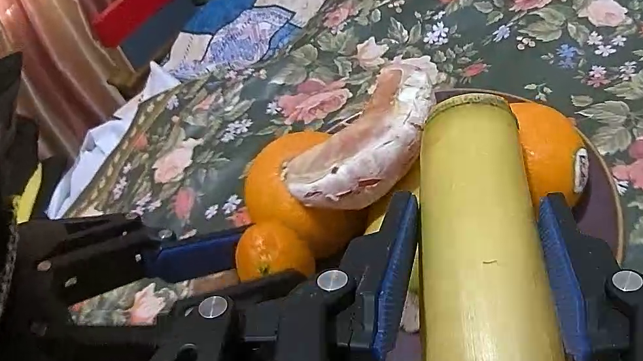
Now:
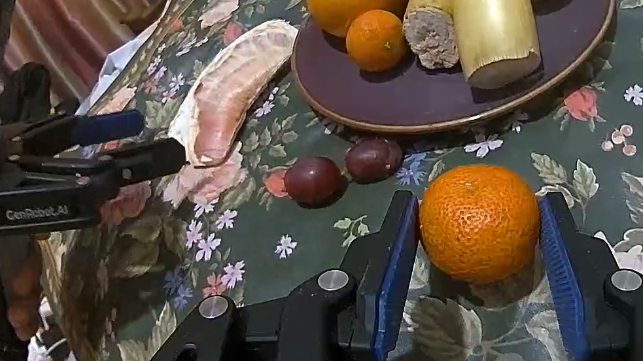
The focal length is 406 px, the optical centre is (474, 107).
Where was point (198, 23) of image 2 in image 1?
[153, 171]
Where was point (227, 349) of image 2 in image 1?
on the gripper
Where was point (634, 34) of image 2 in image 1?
hidden
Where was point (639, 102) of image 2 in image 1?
out of view
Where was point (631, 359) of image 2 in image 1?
on the gripper
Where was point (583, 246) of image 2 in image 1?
on the gripper
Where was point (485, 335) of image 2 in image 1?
out of view
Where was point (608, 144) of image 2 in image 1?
out of view
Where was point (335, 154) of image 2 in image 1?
out of view
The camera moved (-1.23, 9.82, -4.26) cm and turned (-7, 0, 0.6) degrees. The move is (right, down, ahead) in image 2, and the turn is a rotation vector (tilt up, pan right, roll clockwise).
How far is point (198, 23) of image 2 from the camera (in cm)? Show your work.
Same point in image 1: (153, 171)
Lens distortion: too large to triangulate
Estimated depth ≈ 29.4 cm
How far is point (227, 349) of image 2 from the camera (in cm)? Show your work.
Same point in image 1: it moves with the camera, so can't triangulate
Estimated depth ≈ 5.4 cm
